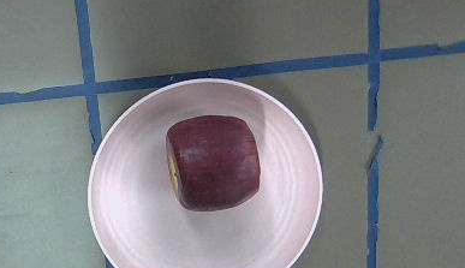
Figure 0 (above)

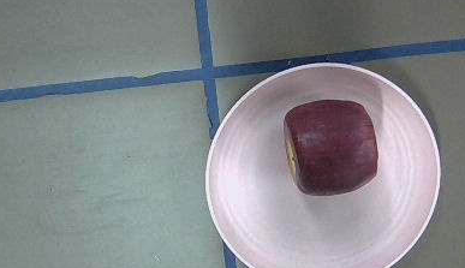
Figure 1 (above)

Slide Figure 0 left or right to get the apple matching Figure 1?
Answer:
Right.
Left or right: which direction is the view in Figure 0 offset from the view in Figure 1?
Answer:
Right.
